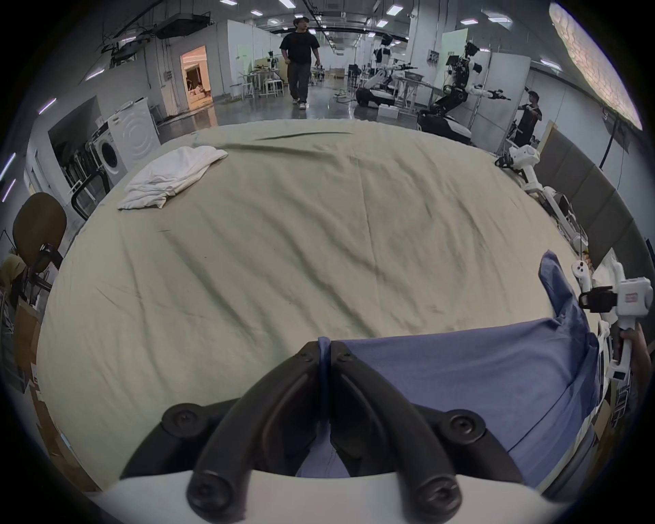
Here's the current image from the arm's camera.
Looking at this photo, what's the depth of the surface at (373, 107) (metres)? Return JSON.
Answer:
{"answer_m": 2.633}
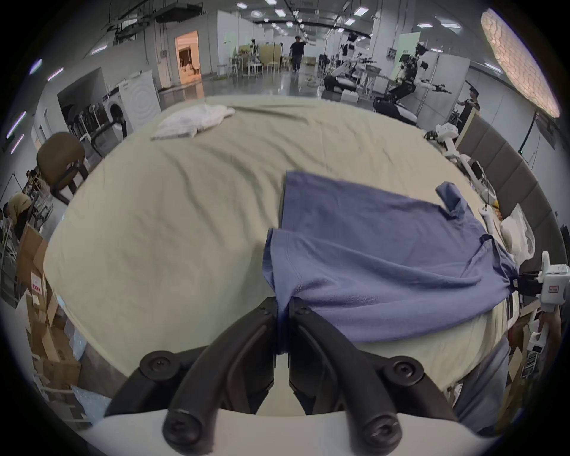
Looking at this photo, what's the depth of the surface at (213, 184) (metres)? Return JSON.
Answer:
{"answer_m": 0.297}
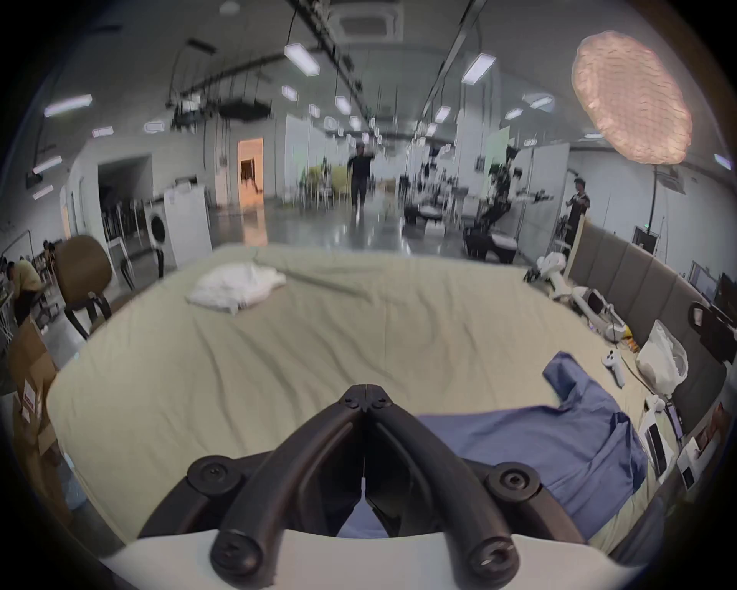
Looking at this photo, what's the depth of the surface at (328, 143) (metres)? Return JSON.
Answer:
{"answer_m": 5.637}
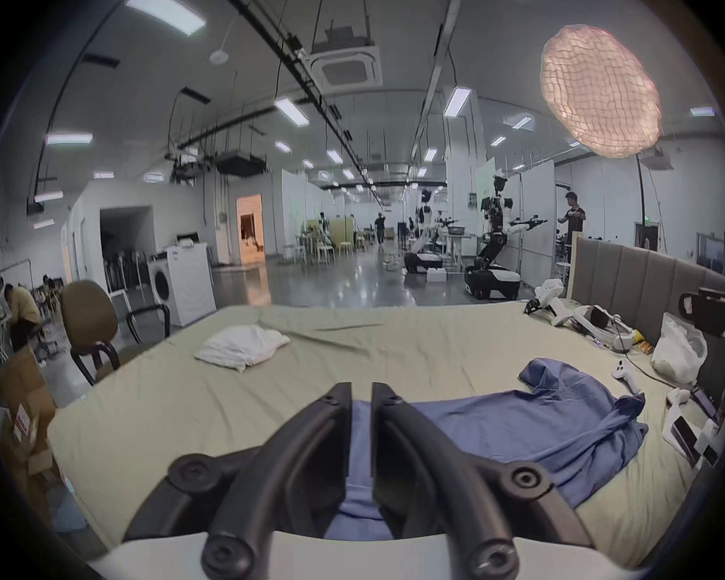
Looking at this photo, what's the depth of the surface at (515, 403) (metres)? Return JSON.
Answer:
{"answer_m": 0.366}
